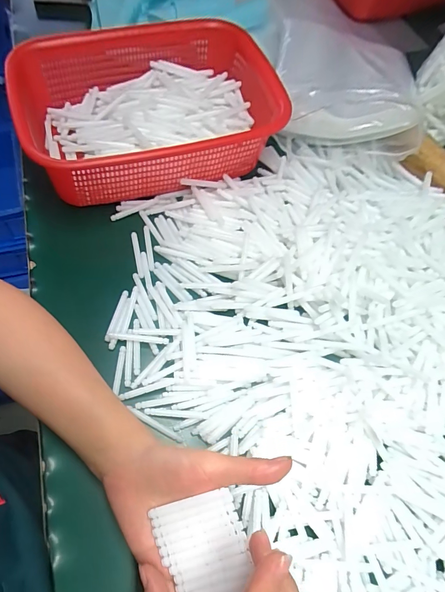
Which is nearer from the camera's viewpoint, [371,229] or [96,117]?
[371,229]

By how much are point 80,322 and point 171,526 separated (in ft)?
0.844

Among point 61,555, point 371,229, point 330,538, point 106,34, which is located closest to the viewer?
point 61,555

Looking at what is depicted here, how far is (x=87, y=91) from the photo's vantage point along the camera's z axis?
48.0cm

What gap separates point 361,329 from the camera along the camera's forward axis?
36.8cm

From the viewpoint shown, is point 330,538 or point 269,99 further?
point 269,99

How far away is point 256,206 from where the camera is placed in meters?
0.428

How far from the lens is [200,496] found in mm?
207

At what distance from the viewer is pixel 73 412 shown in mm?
241

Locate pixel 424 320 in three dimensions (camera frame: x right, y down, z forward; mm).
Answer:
(188, 34, 372)

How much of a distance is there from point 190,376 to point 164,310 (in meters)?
0.075

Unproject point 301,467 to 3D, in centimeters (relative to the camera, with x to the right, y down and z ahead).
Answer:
(6.5, 15.2, 28.6)

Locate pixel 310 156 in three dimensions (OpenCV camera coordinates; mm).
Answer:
(99, -158, 498)

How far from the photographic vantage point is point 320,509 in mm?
271

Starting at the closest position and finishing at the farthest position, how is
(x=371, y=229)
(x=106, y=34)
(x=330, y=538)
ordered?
(x=330, y=538) < (x=371, y=229) < (x=106, y=34)

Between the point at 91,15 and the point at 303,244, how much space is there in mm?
519

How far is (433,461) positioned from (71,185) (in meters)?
0.433

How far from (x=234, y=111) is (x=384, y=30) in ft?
1.234

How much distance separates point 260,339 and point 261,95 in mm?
303

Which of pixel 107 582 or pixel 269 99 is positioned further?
pixel 269 99

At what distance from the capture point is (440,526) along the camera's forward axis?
283 millimetres

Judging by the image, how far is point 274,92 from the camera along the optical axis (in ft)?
1.583

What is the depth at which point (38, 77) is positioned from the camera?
0.432 metres
